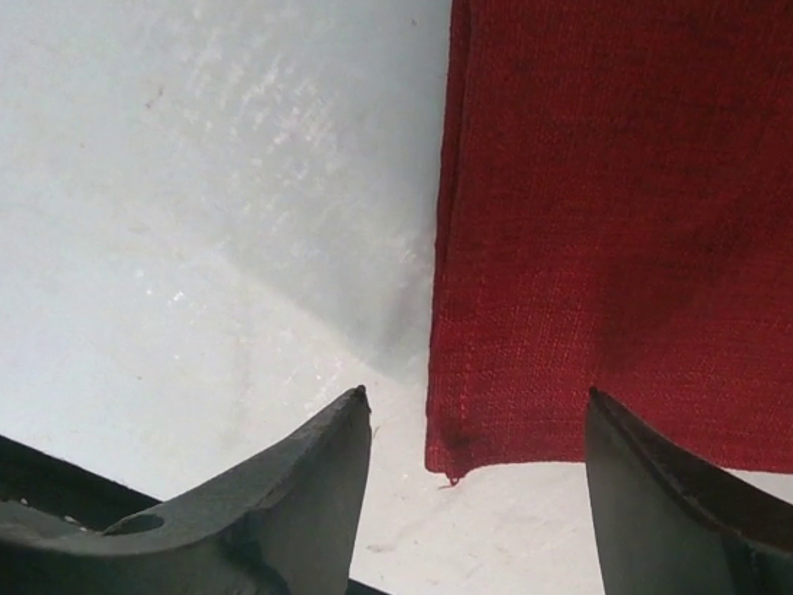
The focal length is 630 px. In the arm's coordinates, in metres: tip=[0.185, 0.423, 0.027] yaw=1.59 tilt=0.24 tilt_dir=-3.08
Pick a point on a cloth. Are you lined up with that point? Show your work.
Cloth: at (764, 242)
Where the gripper would land: (476, 378)
Offset right in the image ≈ 0.062 m
Offset up in the image ≈ 0.038 m
Image right, in the arm's axes = (cos(yaw), sin(yaw)) = (cos(1.59), sin(1.59)) = (-0.019, 1.000)
Image up, in the arm's axes = (-sin(yaw), cos(yaw)) = (-1.000, -0.019)
Move = offset right × image right + offset up × image up = 0.062 × (-0.019, 1.000) + 0.038 × (-1.000, -0.019) = (-0.039, 0.061) m
New position = tip + move = (0.185, 0.423) + (-0.039, 0.061) = (0.146, 0.484) m
Length of the move = √((-0.039)² + 0.061²) = 0.072 m
Lined up (within 0.02 m)? 0.072 ≥ 0.02, so no
